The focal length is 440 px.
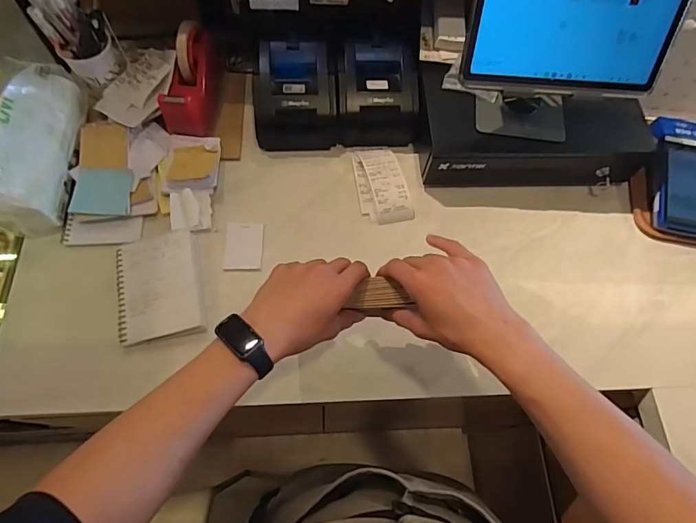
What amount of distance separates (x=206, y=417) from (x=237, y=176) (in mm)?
426

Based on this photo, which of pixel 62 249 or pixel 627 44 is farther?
pixel 62 249

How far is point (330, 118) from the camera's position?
0.68 metres

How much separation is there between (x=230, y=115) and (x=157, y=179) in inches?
6.83

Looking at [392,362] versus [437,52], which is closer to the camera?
[392,362]

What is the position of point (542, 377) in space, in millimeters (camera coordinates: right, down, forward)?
(166, 99, 375)

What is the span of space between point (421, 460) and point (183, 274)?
1108 mm

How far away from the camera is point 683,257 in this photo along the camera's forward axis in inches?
26.74

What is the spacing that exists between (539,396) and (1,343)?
0.64 m

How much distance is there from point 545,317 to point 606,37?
363mm

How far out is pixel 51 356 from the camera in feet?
1.86

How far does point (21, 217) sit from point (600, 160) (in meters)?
0.85

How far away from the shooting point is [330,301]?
0.43 metres

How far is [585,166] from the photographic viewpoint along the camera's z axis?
67.6 cm

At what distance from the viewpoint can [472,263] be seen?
0.43 meters

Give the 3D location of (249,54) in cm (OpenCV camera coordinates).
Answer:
(-16.6, -35.1, 74.2)

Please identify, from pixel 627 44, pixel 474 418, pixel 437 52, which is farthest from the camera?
pixel 474 418

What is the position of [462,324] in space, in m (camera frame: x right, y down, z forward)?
(0.104, 0.057, 0.397)

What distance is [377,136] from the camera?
710 millimetres

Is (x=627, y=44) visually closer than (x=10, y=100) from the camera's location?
Yes

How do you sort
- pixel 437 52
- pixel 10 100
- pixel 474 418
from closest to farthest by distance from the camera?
pixel 10 100
pixel 437 52
pixel 474 418

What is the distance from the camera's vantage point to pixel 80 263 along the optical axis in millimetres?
601

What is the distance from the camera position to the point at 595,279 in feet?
2.16
